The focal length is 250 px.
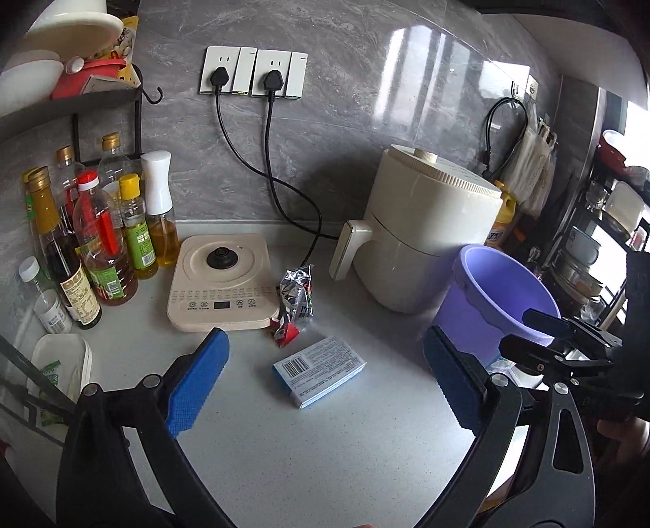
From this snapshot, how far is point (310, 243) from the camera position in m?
0.543

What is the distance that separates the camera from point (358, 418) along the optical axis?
265 millimetres

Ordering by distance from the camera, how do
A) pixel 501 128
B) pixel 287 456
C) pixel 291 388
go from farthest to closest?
pixel 501 128 > pixel 291 388 > pixel 287 456

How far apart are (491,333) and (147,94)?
59.3 centimetres

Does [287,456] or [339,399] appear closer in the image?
[287,456]

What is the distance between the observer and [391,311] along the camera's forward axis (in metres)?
0.434

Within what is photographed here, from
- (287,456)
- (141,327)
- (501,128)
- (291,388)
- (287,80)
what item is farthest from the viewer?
(501,128)

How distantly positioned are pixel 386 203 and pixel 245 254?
0.855ft

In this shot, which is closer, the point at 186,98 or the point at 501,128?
the point at 186,98

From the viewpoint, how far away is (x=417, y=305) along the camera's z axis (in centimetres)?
40.8

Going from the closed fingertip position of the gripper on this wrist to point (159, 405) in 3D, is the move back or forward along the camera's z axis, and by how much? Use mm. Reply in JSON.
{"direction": "back", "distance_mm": 73}

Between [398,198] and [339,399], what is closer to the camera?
[339,399]

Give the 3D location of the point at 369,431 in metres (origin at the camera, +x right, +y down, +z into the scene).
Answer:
(0.055, 0.209, 0.252)

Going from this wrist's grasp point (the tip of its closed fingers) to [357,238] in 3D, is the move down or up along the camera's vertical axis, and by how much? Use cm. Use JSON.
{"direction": "up", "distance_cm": 6.9}

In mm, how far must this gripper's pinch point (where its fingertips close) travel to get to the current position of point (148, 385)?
91

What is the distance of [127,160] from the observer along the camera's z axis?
29.9cm

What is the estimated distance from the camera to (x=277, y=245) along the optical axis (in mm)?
524

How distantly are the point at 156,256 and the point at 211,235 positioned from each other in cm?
12.1

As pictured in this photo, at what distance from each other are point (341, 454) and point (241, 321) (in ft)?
0.710

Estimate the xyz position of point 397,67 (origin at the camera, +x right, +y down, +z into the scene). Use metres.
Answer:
(0.143, -0.376, 0.366)

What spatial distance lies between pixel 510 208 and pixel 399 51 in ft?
1.771

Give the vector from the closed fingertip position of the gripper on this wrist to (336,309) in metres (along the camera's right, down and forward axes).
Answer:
(0.020, 0.048, 0.285)

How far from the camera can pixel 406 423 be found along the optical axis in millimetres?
264

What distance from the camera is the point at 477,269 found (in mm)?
360

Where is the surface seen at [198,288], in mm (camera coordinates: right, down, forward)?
(-194, 43, 351)

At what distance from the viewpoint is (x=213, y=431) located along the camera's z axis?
215 millimetres

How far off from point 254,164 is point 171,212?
17.7cm
